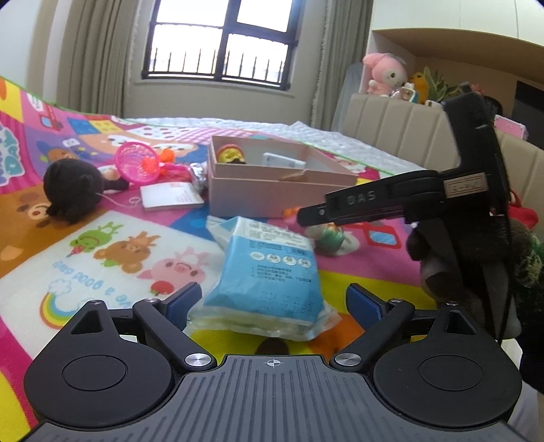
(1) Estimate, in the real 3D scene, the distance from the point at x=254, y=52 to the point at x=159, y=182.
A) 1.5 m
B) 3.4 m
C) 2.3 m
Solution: C
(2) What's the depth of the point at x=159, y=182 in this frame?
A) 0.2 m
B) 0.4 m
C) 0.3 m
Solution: B
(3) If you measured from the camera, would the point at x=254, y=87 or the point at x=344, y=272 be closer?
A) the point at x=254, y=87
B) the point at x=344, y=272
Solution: B
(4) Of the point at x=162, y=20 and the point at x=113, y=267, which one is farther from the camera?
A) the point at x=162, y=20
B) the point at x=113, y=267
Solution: A
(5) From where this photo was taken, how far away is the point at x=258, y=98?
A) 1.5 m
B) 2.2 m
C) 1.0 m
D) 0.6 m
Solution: B
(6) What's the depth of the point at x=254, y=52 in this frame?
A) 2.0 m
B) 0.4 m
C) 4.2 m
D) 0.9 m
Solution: A
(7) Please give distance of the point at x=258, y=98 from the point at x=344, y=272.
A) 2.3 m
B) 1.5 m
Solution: A
